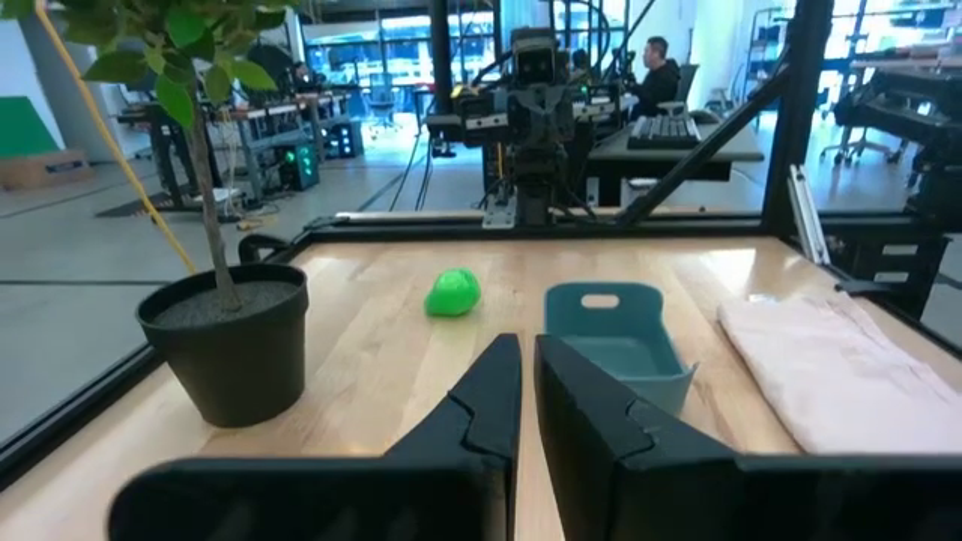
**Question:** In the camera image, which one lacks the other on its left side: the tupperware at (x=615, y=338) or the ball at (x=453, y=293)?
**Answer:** the ball

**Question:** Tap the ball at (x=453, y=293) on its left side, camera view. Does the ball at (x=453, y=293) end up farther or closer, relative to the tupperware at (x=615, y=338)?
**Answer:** closer

